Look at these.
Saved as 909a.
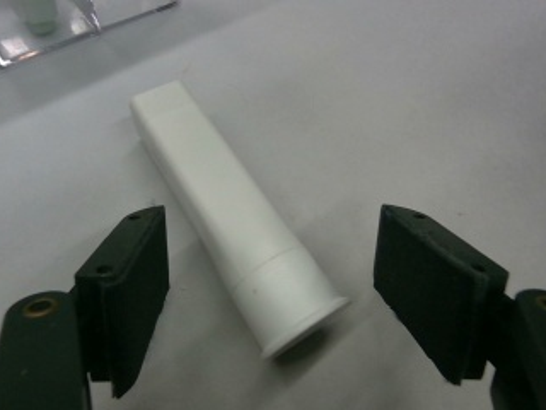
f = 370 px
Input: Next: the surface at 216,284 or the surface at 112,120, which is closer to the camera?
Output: surface at 216,284
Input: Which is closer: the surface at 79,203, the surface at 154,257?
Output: surface at 154,257
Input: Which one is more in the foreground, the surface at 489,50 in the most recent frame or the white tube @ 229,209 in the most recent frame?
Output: white tube @ 229,209 in the most recent frame
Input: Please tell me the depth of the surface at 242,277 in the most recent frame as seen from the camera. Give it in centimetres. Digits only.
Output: 9.3
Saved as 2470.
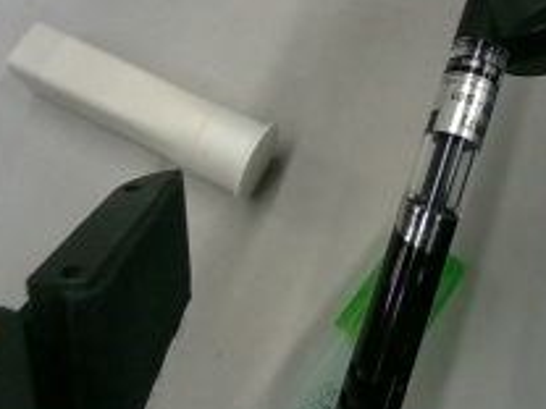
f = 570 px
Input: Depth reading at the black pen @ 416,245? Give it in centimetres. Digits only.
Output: 10.5
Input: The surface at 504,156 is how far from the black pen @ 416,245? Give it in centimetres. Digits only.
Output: 11.2
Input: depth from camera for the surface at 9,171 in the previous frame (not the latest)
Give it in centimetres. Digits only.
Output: 12.0
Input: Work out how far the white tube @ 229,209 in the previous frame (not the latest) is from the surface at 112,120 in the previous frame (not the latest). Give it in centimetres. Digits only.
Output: 7.0
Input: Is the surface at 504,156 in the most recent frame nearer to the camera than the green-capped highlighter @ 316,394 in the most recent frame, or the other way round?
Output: green-capped highlighter @ 316,394 in the most recent frame
